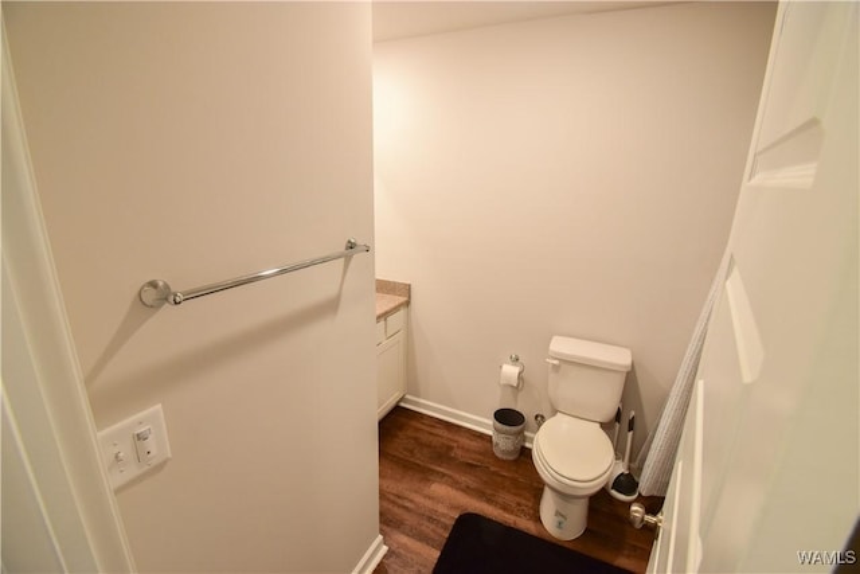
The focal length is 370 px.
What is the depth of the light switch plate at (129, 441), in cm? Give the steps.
Opposite edges: (102, 460), (167, 429)
Physical size ≈ 13.4 cm
Size in the image = sqrt((167 - 102)^2 + (460 - 429)^2) = 72 px
Depth = focal length * physical size / size in the image = 370 * 13.4 / 72 = 68.9 cm
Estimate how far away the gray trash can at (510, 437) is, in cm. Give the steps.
Opposite edges: (509, 407), (506, 460)
Physical size ≈ 32.0 cm
Size in the image = sqrt((509 - 506)^2 + (460 - 407)^2) = 53 px
Depth = focal length * physical size / size in the image = 370 * 32.0 / 53 = 223.4 cm
